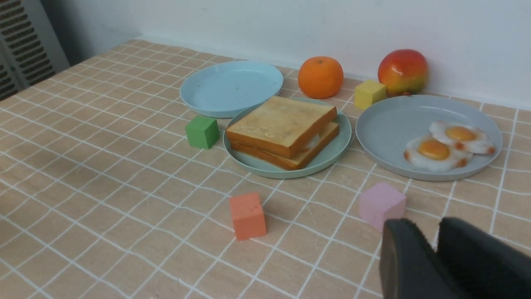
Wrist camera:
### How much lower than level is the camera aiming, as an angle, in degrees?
37

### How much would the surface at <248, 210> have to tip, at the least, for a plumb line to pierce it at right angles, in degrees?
2

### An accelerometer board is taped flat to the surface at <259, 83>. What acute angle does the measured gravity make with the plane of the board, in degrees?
88

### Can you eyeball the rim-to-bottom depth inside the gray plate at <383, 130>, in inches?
0.6

